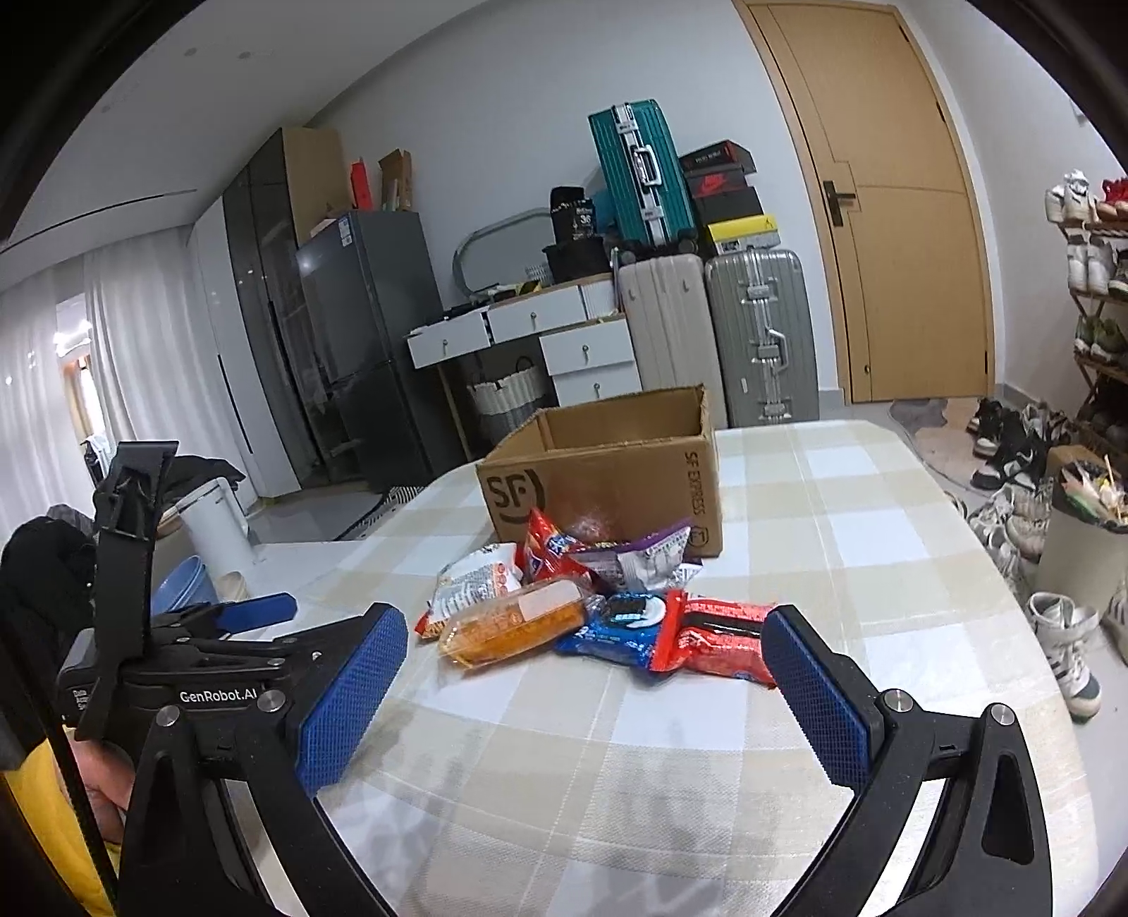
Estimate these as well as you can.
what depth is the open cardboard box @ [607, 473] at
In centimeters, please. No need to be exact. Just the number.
32
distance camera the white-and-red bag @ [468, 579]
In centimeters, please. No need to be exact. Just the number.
33
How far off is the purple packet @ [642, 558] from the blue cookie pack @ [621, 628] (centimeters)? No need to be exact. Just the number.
4
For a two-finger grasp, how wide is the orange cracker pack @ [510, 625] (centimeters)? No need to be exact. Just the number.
4
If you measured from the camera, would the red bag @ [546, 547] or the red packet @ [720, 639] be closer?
red packet
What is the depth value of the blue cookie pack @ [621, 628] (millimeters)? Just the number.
251
